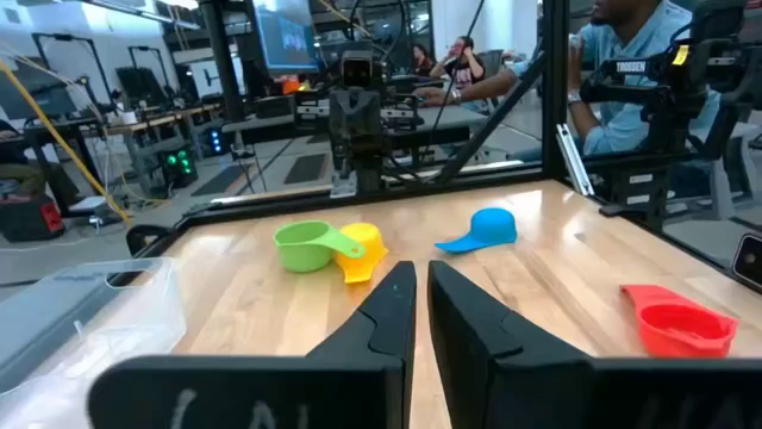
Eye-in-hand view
how far r the fingers from the yellow plastic cup near (363, 232)
Roughly is fine.
Answer:
My estimate: 17 inches.
Tell me whether the jaws would still fall short of the orange measuring cup near (684, 331) once pushed 3.3 inches along their axis.
Answer:
yes
How far ahead, along the approach direction, is the green cup near (307, 254) from the gripper fingers? Roughly is fine.
Answer:
Around 14 inches to go.
I need to line up with the orange measuring cup near (684, 331). How far sideways? Roughly is fine.
Answer:
Roughly 9 inches to the right for the orange measuring cup near (684, 331).
